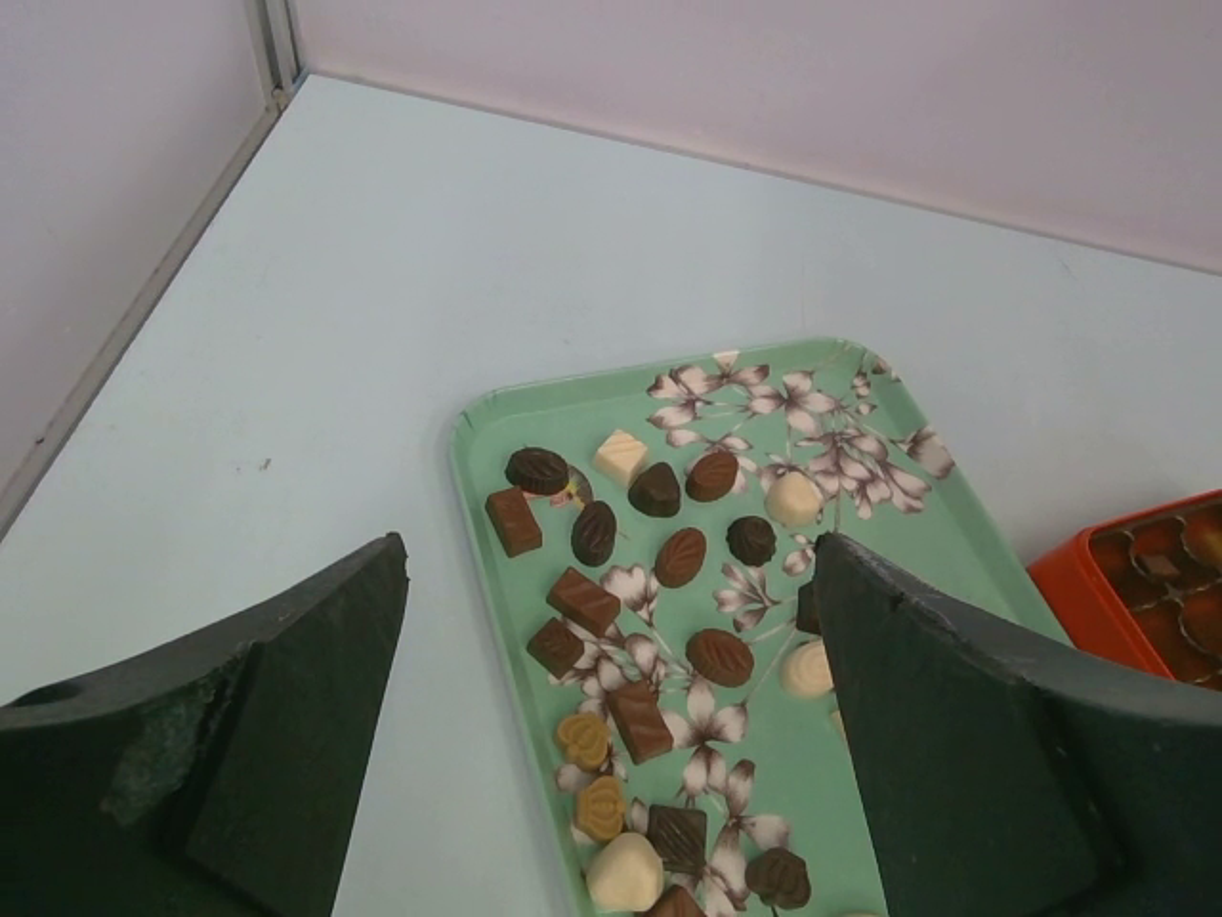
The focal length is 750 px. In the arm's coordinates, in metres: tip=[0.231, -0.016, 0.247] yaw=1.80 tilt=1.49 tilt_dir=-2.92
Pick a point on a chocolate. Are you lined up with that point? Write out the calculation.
Chocolate: pixel (646, 736)
Where the gripper would land, going straight down: (536, 788)
Gap right in the picture ≈ 0.050 m
Gap up in the picture ≈ 0.023 m
Picture right, in the arm's axes = (cos(yaw), sin(yaw)) = (cos(1.80), sin(1.80)) = (-0.227, 0.974)
Picture up, in the arm's axes = (-sin(yaw), cos(yaw)) = (-0.974, -0.227)
Move = gap right × picture right + gap up × picture up = 0.050 × (-0.227, 0.974) + 0.023 × (-0.974, -0.227) = (-0.034, 0.043) m
Target = tip + move = (0.231, -0.016) + (-0.034, 0.043) = (0.197, 0.027) m
Distance to move = √((-0.034)² + 0.043²) = 0.055 m
Lined up (within 0.02 m)? 0.055 ≥ 0.02, so no
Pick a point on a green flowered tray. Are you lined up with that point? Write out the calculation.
Green flowered tray: pixel (816, 409)
Where the gripper would land, going straight down: (536, 788)
Gap right in the picture ≈ 0.173 m
Gap up in the picture ≈ 0.244 m
Picture right, in the arm's axes = (cos(yaw), sin(yaw)) = (cos(1.80), sin(1.80)) = (-0.227, 0.974)
Picture up, in the arm's axes = (-sin(yaw), cos(yaw)) = (-0.974, -0.227)
Move = gap right × picture right + gap up × picture up = 0.173 × (-0.227, 0.974) + 0.244 × (-0.974, -0.227) = (-0.277, 0.113) m
Target = tip + move = (0.231, -0.016) + (-0.277, 0.113) = (-0.046, 0.097) m
Distance to move = √((-0.277)² + 0.113²) = 0.299 m
Lined up (within 0.02 m)? 0.299 ≥ 0.02, so no
